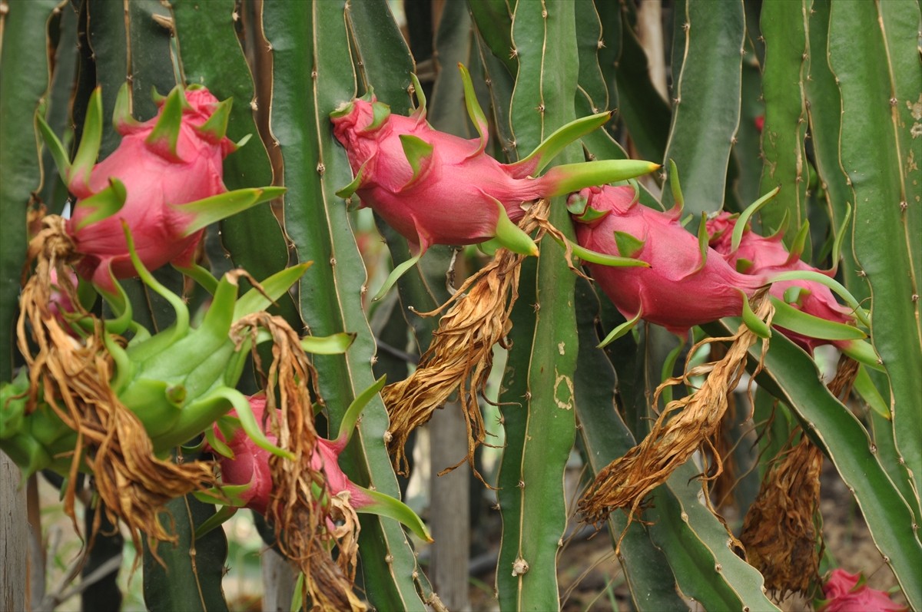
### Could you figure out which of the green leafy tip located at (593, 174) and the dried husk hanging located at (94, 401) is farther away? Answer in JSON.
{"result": "green leafy tip"}

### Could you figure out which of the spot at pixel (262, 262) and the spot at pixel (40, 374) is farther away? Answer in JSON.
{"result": "spot at pixel (262, 262)"}

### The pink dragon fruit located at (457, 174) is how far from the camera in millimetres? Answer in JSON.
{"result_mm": 677}

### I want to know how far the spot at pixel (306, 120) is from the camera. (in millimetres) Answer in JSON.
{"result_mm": 711}

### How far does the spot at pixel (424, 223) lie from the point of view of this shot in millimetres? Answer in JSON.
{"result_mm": 683}

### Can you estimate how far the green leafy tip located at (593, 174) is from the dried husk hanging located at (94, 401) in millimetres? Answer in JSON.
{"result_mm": 259}

